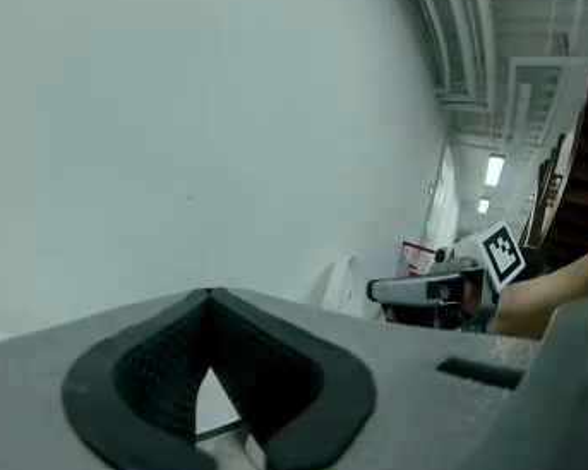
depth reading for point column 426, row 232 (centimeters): 320.5
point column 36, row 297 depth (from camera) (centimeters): 36.3
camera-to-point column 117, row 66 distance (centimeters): 32.9
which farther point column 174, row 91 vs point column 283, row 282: point column 283, row 282
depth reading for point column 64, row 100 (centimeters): 28.1
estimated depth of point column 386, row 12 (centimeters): 113.3
